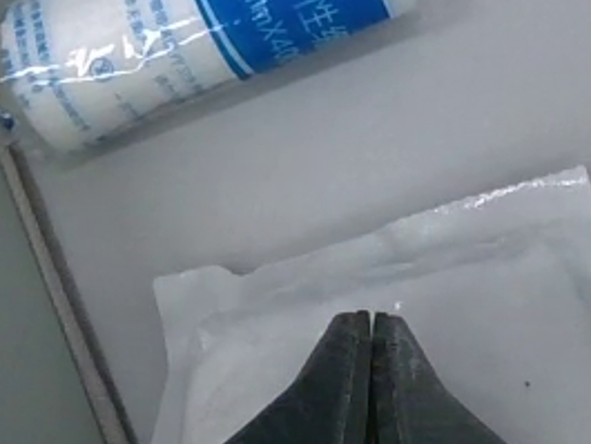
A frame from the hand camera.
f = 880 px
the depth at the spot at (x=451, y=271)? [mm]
176 millimetres
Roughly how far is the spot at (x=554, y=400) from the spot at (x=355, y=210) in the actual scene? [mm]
61 millimetres
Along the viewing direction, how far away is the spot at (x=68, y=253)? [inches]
8.3 inches
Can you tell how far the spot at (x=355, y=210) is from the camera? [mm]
198 millimetres
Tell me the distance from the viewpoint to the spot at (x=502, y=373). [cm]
16.8 centimetres
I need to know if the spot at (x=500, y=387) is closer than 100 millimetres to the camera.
No
